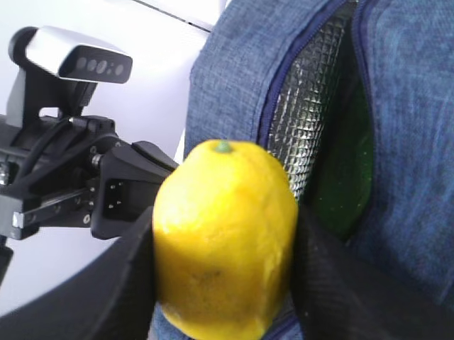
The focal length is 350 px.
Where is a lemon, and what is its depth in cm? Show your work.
Pixel: (225, 212)
Opposite edges: (154, 240), (292, 240)
Size in pixels = 292 - 154 = 138 px
True size ≈ 4.0 cm
Depth = focal length × true size / size in pixels = 350 × 4.0 / 138 = 10.1 cm
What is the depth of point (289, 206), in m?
0.105
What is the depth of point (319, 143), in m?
0.195
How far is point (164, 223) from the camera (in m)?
0.096
